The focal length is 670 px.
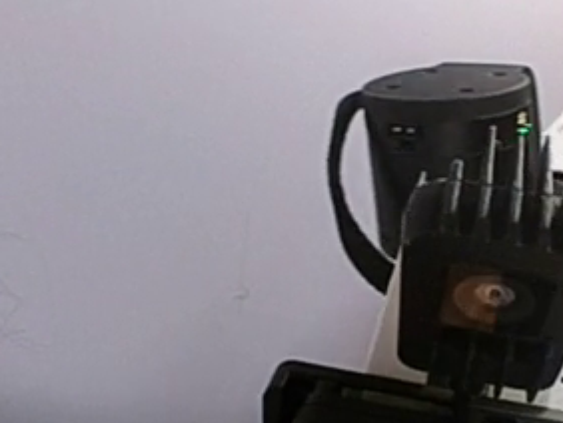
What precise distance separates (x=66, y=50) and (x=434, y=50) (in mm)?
397

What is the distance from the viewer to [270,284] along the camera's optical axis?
2.377 feet

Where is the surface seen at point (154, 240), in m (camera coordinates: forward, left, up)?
(0.744, 0.141, -0.031)

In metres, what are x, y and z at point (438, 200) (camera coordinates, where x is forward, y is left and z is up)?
(0.109, -0.026, 0.002)

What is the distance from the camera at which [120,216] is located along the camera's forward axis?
0.748 meters

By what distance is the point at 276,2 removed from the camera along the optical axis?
67.0cm

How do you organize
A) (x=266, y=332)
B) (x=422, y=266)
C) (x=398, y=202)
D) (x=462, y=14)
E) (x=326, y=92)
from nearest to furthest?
(x=422, y=266) → (x=398, y=202) → (x=462, y=14) → (x=326, y=92) → (x=266, y=332)

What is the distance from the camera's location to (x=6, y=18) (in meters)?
0.733

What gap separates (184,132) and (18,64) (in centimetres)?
22.3

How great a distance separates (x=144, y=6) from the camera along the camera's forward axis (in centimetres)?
69.9

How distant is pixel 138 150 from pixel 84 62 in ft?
0.390

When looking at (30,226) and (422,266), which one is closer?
(422,266)

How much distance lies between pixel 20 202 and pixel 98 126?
0.461 feet

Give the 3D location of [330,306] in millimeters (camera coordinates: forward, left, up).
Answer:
(714, -52, -101)

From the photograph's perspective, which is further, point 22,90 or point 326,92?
point 22,90

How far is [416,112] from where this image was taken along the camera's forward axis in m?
0.205

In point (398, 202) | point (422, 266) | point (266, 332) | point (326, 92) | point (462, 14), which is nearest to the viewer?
point (422, 266)

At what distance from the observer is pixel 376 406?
0.165 m

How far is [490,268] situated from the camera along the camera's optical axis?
0.109 metres

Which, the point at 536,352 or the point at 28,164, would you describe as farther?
the point at 28,164

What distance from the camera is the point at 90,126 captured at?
0.735m

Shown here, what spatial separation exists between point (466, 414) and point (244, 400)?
0.623 metres

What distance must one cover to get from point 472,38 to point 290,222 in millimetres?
265
